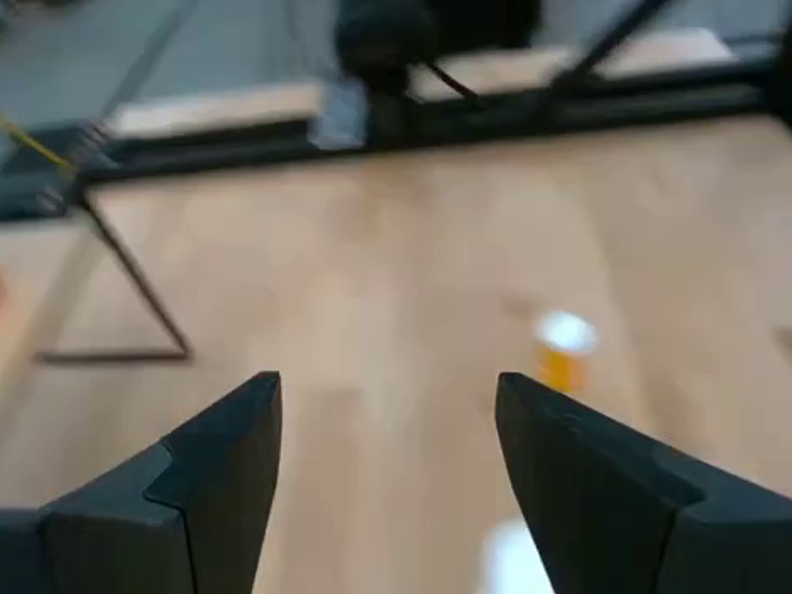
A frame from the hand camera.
need to line the fingers up with the small orange bottle at (562,346), which way, left or right?
1) right
2) left
=> 1
Advance the TCP 300 mm along its approach direction: would it remain short of the small orange bottle at (562,346)?
1) Yes
2) No
=> 2
